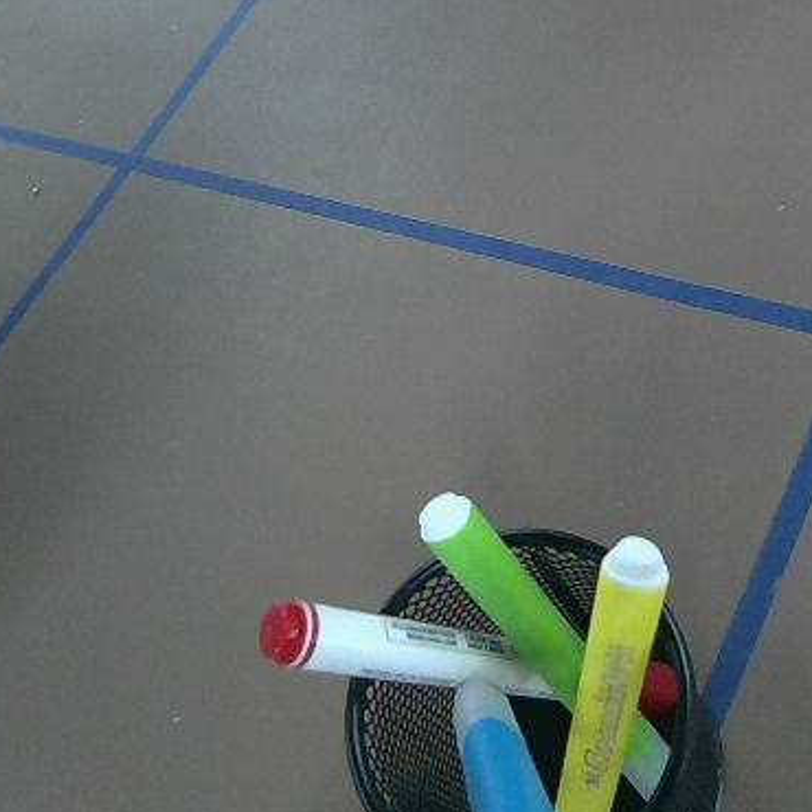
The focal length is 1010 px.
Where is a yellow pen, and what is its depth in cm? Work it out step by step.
Pixel: (633, 578)
Edge pixels: (579, 692), (634, 705)
Size in the image = √((634 - 579)² + (705 - 692)²) = 57 px
Physical size ≈ 1.3 cm
Depth = focal length × physical size / size in the image = 1010 × 1.3 / 57 = 23.0 cm
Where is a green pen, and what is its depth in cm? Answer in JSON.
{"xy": [461, 538], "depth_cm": 24.5}
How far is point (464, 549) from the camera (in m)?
0.25
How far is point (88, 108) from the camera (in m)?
0.61
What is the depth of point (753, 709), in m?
0.32
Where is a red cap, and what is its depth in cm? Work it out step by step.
Pixel: (292, 622)
Edge pixels: (288, 602), (288, 666)
Size in the image = 666 - 602 = 64 px
Physical size ≈ 1.4 cm
Depth = focal length × physical size / size in the image = 1010 × 1.4 / 64 = 22.1 cm
